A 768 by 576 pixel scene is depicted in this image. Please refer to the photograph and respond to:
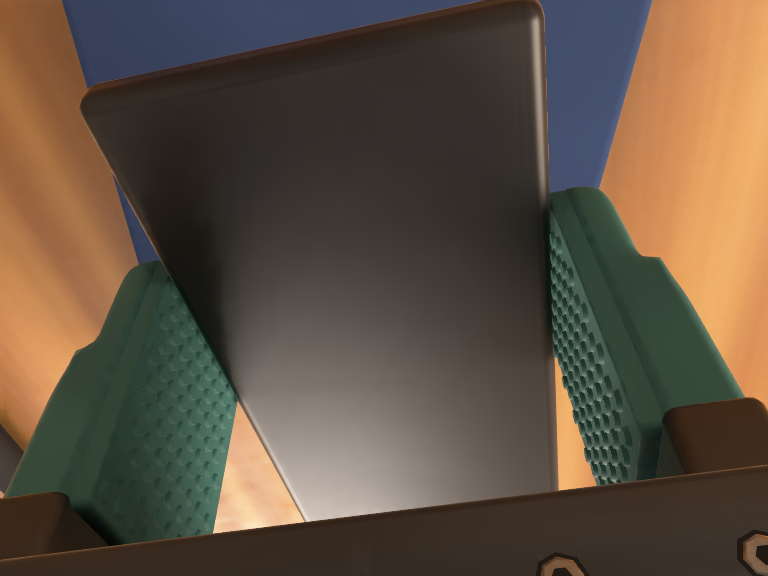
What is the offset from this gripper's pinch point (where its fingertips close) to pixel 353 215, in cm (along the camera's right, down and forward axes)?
(-0.3, -1.4, -2.3)

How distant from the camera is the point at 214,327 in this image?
4.89 inches

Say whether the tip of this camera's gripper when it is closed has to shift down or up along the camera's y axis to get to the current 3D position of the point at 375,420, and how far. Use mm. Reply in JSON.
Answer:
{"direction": "down", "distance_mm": 28}

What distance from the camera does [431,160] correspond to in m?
0.102

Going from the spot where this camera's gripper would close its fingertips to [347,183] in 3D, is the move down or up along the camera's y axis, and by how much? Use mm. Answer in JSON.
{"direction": "up", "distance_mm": 19}

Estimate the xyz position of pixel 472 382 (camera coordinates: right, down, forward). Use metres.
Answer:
(0.019, 0.020, 0.138)

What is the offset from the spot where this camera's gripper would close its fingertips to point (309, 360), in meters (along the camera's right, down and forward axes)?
(-0.013, 0.013, 0.000)

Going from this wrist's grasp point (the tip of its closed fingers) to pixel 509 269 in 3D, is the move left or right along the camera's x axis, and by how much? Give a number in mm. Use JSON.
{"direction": "right", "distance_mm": 25}

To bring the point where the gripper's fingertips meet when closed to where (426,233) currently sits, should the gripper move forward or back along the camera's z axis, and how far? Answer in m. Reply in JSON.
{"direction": "back", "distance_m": 0.020}

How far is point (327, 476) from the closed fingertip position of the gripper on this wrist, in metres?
0.054

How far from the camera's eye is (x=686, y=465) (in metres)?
0.070

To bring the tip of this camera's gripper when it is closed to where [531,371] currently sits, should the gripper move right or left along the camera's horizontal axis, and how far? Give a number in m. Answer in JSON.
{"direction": "right", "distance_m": 0.033}

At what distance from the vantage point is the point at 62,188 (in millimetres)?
194

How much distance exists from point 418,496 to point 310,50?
0.118m

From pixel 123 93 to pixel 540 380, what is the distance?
97 mm

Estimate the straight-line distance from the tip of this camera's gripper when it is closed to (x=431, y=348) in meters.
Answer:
0.015

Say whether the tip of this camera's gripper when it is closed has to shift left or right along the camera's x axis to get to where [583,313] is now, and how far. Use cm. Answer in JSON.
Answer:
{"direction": "right", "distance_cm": 3.1}

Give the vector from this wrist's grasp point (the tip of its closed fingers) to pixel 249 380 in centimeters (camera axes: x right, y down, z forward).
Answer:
(-2.6, 1.7, 0.3)

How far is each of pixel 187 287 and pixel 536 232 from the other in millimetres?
64

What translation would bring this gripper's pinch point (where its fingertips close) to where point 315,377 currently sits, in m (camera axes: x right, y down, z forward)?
(-0.013, 0.017, 0.004)
